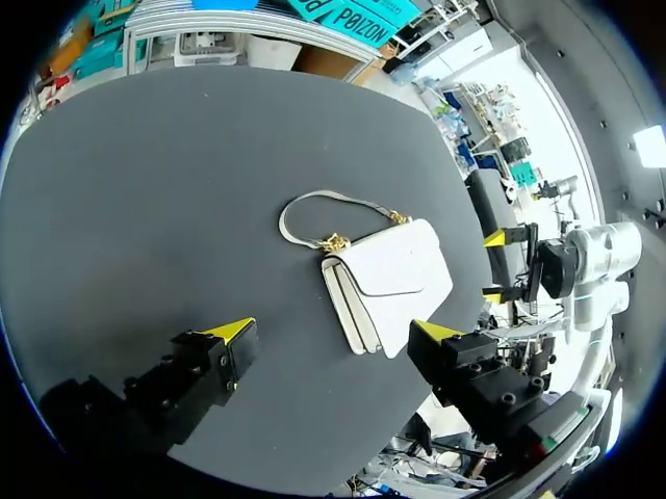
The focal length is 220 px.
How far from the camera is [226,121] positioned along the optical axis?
0.227 meters

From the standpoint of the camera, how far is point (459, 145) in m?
3.586

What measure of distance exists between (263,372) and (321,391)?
0.077m

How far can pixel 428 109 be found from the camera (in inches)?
131.42

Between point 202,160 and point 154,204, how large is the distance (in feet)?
0.242

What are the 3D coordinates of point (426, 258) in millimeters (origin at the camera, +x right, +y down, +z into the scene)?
(135, 16, 297)

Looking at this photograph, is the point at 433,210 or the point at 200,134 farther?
the point at 433,210

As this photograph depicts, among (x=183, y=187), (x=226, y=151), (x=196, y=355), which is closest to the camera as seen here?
(x=196, y=355)

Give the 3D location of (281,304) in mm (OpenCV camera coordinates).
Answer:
(-54, 60, 225)

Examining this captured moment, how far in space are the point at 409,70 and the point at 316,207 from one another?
12.739 feet

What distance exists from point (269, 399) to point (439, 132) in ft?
2.965

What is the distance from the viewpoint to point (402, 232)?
0.290 meters

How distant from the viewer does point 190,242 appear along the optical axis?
0.603 feet

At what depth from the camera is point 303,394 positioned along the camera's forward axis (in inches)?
8.27

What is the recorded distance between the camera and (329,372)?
236mm

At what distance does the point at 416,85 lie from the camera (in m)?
3.413

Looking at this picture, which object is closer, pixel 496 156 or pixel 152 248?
pixel 152 248

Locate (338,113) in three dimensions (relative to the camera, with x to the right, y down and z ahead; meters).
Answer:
(0.011, -0.247, 0.354)

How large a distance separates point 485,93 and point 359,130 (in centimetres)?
564.7

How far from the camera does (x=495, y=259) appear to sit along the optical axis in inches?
37.76

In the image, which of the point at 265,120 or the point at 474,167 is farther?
the point at 474,167

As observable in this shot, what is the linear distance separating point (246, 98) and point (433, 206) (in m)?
0.438

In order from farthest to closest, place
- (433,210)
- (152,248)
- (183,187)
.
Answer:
1. (433,210)
2. (183,187)
3. (152,248)
